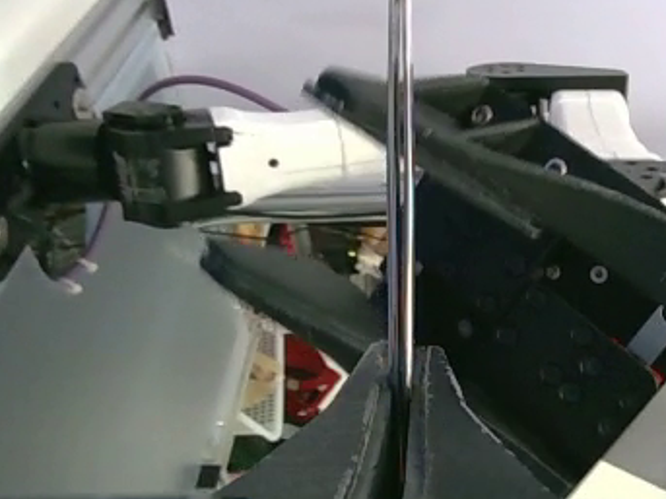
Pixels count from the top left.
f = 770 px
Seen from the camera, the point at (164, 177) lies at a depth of 537 mm.
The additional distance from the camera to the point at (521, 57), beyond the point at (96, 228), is 125 mm.
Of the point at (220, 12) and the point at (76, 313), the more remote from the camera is the point at (220, 12).
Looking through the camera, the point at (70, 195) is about 581 mm away.
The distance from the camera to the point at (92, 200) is 585 mm.
